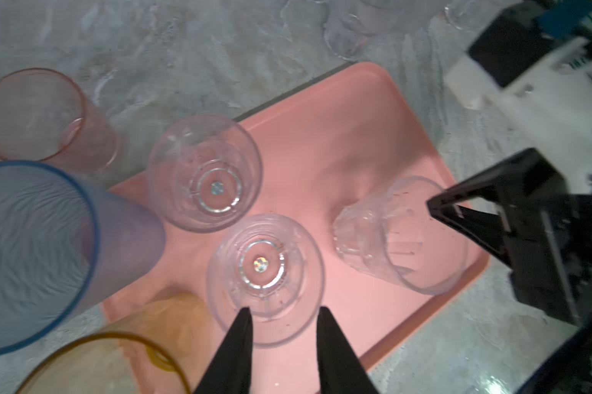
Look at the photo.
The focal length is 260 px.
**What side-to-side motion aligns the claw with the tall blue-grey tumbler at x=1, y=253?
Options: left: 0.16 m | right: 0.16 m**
left: 0.16 m

